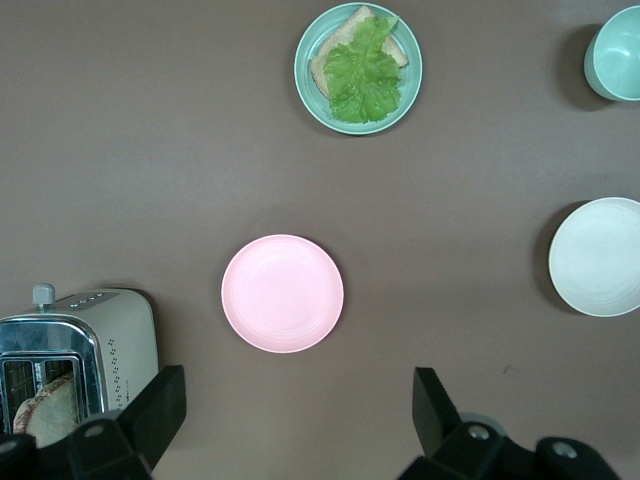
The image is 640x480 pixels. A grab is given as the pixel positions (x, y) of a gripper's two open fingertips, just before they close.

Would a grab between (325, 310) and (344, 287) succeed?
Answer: No

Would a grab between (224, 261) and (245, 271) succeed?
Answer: Yes

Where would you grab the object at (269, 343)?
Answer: [[319, 308], [343, 318]]

